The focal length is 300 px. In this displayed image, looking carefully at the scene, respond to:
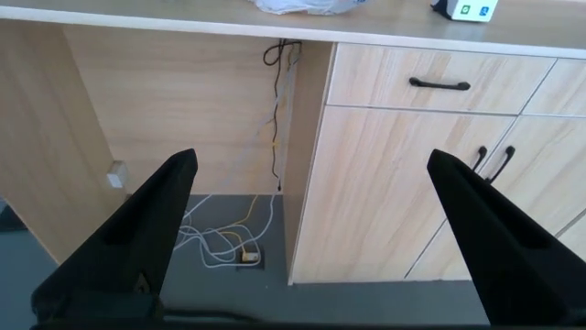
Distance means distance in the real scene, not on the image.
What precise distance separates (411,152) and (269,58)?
0.569 m

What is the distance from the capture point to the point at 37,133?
0.822 m

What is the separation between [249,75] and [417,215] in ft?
2.329

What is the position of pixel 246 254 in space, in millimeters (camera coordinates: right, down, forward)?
(-194, 335, 1218)

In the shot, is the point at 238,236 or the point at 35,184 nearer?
the point at 35,184

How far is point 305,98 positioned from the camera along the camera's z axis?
819 mm

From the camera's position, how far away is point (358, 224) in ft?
2.957

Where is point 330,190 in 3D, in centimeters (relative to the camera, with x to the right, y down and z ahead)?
(9.4, 4.9, 78.2)

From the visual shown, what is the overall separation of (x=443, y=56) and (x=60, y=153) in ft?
3.508

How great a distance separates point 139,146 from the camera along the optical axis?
47.06 inches

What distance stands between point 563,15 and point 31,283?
74.16 inches

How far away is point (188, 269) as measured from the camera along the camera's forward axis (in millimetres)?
1166

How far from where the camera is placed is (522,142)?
73.1 cm

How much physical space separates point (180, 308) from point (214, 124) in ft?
2.241

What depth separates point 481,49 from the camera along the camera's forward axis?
0.549m

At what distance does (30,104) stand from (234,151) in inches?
25.84

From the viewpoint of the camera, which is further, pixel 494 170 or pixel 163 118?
pixel 163 118

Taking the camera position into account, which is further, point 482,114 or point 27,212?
point 27,212

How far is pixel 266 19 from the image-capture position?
51.9 centimetres

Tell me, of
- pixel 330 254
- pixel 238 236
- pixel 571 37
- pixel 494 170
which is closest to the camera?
pixel 571 37

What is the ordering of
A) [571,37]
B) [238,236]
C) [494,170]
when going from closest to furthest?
1. [571,37]
2. [494,170]
3. [238,236]

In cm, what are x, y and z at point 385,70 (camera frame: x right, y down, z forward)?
(17.0, -19.0, 56.1)

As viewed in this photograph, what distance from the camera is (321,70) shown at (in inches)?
24.28
